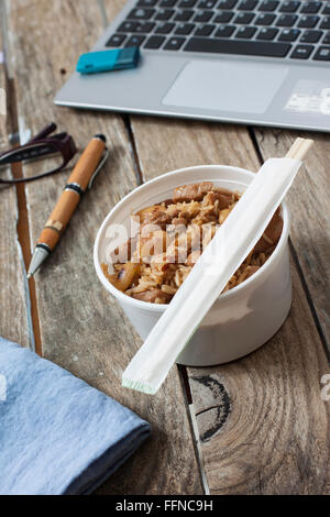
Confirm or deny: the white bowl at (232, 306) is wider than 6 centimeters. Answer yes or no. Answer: yes
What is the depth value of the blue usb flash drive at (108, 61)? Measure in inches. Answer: 32.7
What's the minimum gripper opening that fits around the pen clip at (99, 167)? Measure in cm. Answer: 0.4
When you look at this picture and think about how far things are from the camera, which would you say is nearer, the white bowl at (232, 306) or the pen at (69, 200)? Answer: white bowl
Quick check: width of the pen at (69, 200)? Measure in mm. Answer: 14
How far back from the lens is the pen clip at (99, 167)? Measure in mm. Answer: 770
